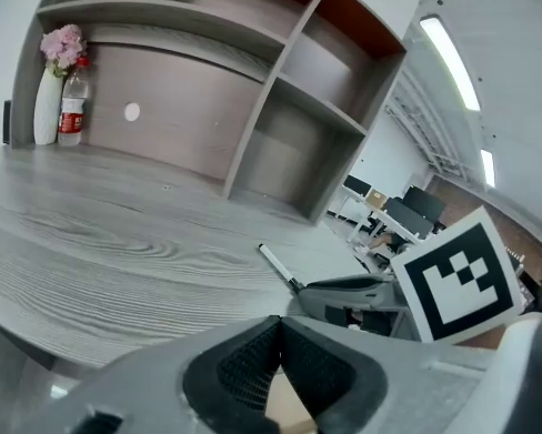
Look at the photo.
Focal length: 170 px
The distance from the camera to the spot at (231,92) is 367 mm.
In camera coordinates, the spot at (301,226) has a depth of 404 mm.
Measured from the camera, the spot at (360,102) is 397 mm away.
